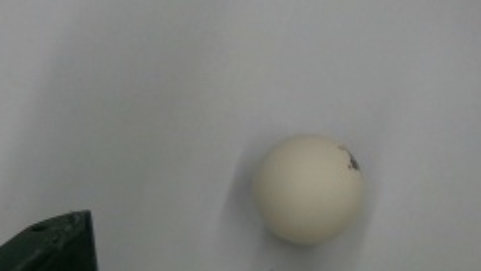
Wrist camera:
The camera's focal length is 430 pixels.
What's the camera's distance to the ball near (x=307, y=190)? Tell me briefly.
From where the picture was taken, the ball near (x=307, y=190) is about 0.147 meters away.
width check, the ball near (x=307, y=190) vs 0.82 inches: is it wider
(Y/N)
Y.
